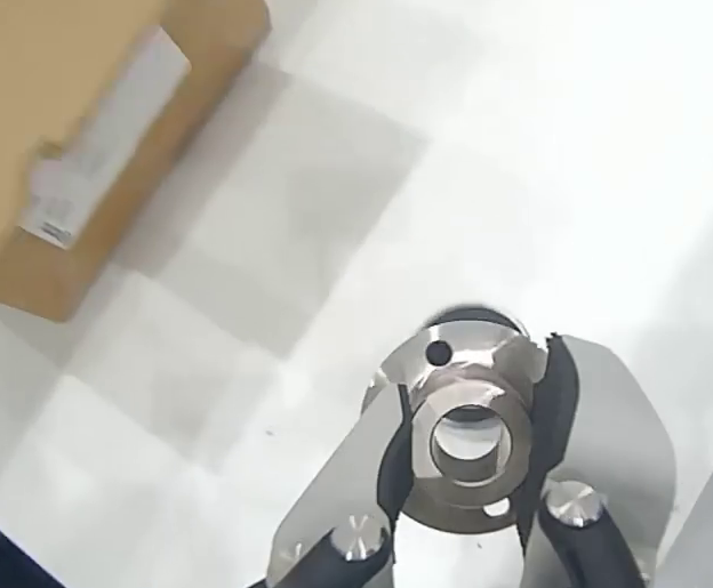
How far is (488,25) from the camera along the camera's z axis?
350 millimetres

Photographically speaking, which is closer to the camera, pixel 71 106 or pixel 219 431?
pixel 71 106

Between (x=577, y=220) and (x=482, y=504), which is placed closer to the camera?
(x=482, y=504)

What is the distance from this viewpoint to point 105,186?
349 mm

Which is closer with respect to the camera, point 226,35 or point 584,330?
point 584,330

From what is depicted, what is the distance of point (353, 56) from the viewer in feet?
1.22

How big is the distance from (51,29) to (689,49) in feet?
1.01

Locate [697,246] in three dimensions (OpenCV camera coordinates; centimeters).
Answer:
(17.3, -2.6, 26.4)

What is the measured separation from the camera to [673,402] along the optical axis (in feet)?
0.79

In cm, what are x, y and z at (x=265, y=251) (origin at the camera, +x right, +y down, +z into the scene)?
(-5.4, -2.2, 34.1)

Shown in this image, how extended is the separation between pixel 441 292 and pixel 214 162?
0.17 metres

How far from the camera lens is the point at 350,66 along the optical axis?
370 mm

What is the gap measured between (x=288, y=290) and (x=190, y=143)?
126mm

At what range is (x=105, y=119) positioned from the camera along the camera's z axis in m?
0.33

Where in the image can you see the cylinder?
(470, 428)

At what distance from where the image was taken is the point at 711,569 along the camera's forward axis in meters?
0.69

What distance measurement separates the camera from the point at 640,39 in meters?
0.32

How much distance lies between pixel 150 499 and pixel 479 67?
314 millimetres
